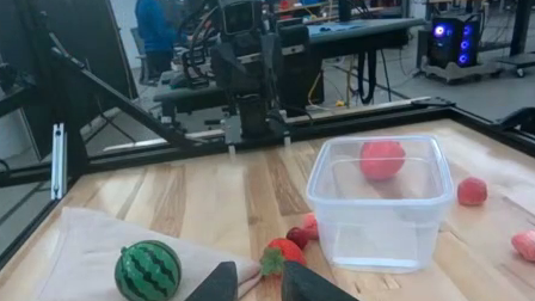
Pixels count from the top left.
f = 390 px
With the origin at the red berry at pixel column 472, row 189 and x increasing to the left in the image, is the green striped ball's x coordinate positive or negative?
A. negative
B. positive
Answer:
B
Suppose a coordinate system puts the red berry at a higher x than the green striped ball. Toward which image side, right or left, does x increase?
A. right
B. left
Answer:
A
